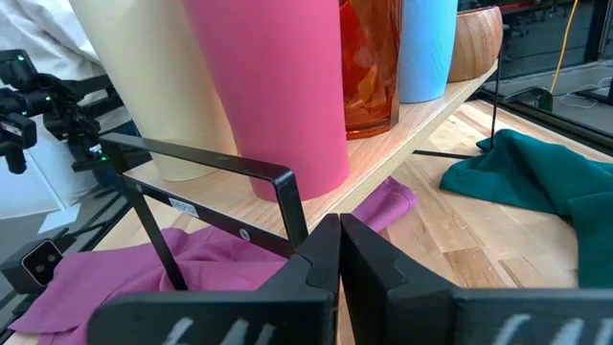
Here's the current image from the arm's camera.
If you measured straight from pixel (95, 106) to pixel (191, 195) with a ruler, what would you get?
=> 794 mm.
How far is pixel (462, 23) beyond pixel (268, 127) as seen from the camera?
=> 157 mm.
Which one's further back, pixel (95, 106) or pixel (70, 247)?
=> Pixel (95, 106).
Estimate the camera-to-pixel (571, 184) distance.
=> 330 mm.
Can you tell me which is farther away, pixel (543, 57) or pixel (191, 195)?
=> Pixel (543, 57).
